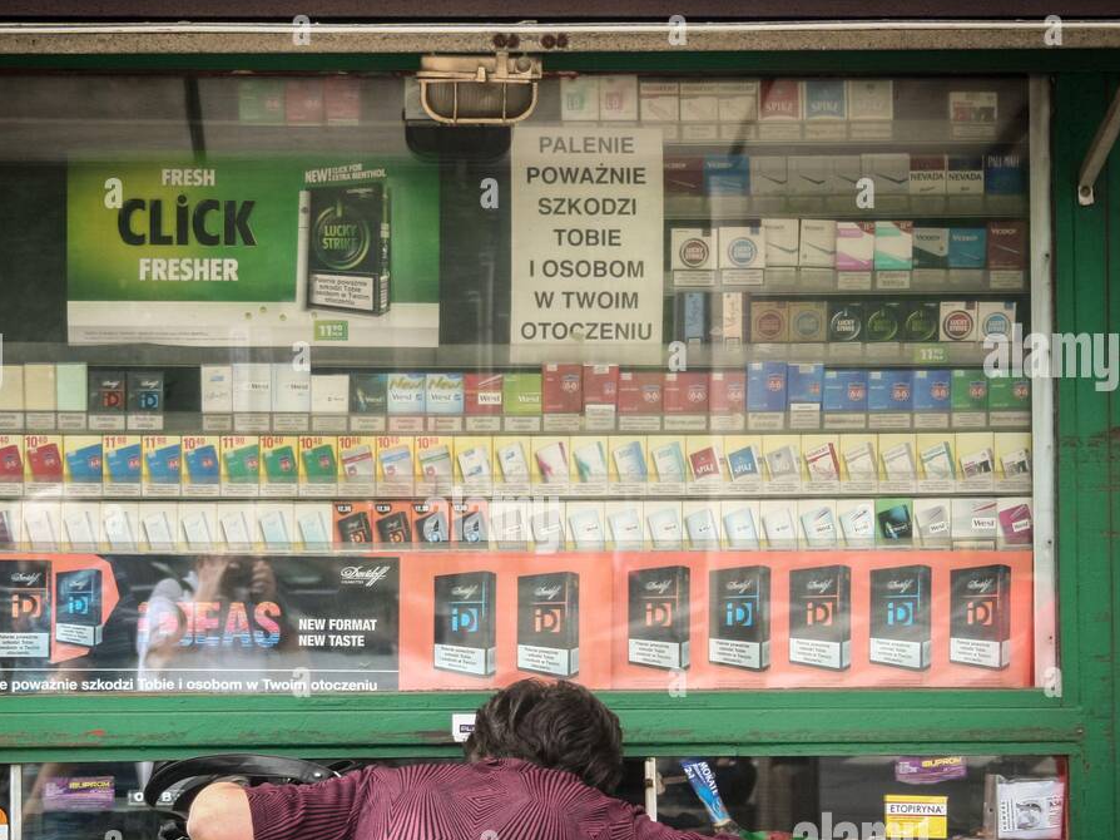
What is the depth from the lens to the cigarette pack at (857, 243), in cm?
437.1
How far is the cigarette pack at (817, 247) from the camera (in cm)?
436.3
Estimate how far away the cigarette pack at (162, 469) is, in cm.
434.0
